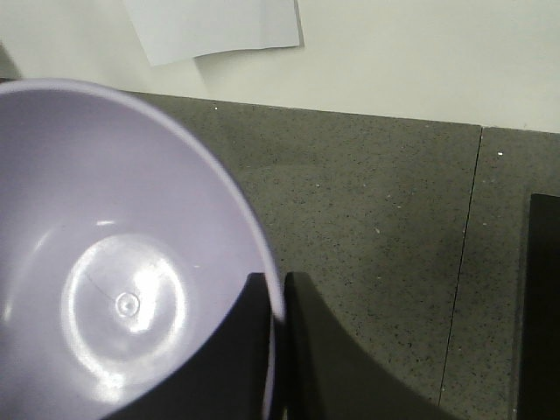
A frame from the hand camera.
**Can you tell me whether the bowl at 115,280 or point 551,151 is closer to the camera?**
The bowl at 115,280.

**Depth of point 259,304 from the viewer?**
About 3.8 inches.

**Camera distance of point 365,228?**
About 20.4 inches.

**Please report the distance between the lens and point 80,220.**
About 6.3 inches.

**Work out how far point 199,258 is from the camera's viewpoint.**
About 6.0 inches.

